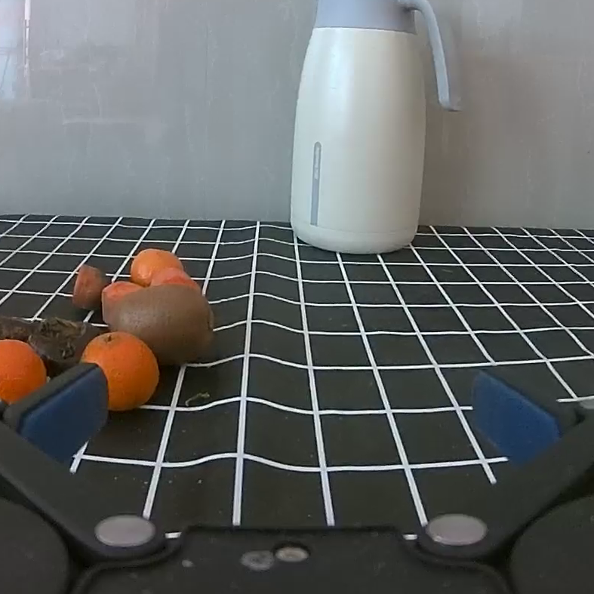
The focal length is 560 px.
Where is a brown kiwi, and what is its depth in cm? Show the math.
Location: (173, 318)
Opposite edges: (154, 287), (167, 365)
Size in the image = sqrt((167 - 154)^2 + (365 - 287)^2) = 79 px
Actual size ≈ 4.5 cm
Distance from the camera = focal length * actual size / size in the image = 560 * 4.5 / 79 = 31.9 cm
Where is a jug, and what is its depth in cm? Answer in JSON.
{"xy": [358, 127], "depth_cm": 48.5}
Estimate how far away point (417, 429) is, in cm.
26.6
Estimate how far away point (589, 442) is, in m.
0.072
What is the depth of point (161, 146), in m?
0.608
